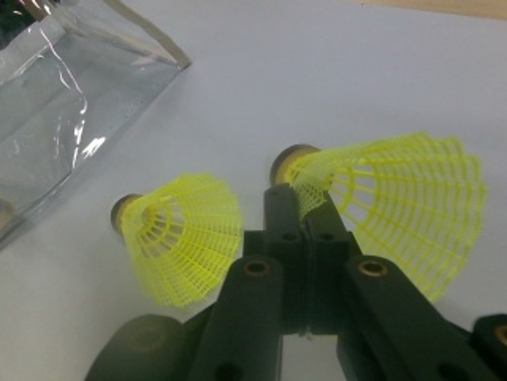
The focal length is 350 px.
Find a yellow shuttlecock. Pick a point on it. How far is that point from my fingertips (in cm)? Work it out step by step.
Where the fingertips would meet: at (289, 210), depth ≈ 11.2 cm
Yellow shuttlecock: at (178, 223), depth ≈ 19.9 cm
Forward = object depth - fingertip depth = 19.9 - 11.2 = 8.7 cm
Right of the fingertips ≈ -5.7 cm
Down from the fingertips ≈ 1.3 cm
Distance = sqrt(forward^2 + right^2 + down^2) = sqrt(8.7^2 + (-5.7)^2 + 1.3^2) = 10.5 cm
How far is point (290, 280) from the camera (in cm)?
8.1
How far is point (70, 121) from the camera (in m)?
0.299
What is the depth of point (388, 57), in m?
0.246
